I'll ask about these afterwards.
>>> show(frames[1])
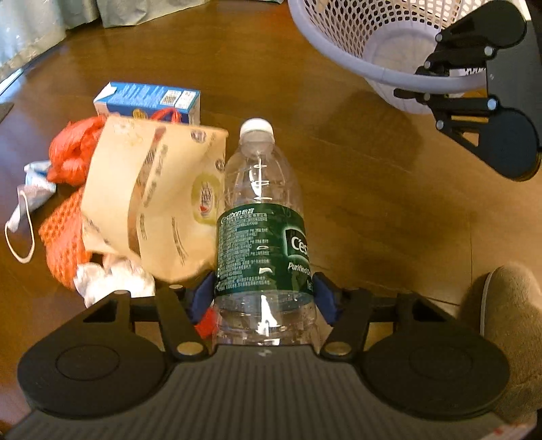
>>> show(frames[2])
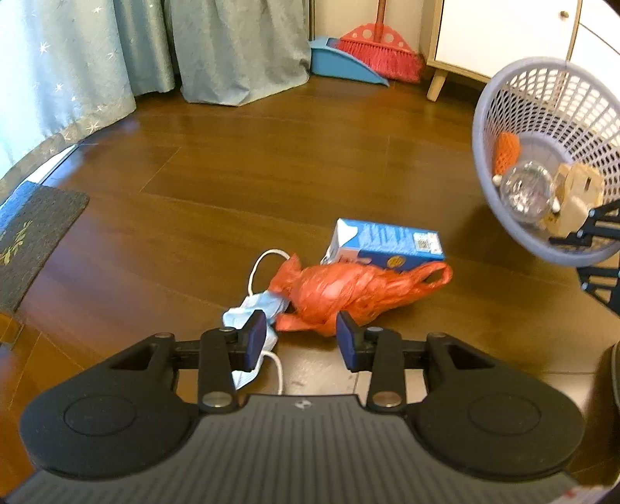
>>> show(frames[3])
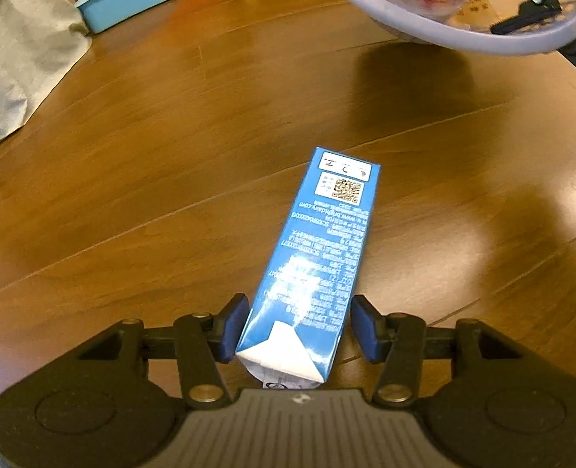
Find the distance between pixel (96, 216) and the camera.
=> 9.3 in
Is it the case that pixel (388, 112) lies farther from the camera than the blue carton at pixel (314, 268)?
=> yes
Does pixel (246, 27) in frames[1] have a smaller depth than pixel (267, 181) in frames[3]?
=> no
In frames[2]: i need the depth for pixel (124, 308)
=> 12.1 in
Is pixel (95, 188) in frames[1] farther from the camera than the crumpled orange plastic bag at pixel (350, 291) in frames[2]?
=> no
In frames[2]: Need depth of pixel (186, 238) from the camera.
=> 15.0 in
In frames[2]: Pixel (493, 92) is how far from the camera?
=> 9.9 in
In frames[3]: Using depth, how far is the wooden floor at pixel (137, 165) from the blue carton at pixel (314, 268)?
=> 8.1 in
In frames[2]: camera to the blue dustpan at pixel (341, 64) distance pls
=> 28.7 in
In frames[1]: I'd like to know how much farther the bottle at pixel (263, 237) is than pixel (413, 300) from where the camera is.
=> 1.9 in
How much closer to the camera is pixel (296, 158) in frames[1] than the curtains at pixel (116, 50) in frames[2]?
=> 8.5 in
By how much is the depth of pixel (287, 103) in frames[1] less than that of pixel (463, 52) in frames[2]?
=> 8.5 in
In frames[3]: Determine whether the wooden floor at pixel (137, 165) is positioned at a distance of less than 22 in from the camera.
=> yes
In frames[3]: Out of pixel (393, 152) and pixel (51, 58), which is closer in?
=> pixel (393, 152)
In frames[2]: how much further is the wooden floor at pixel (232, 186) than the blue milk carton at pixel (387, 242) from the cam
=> 5.9 in
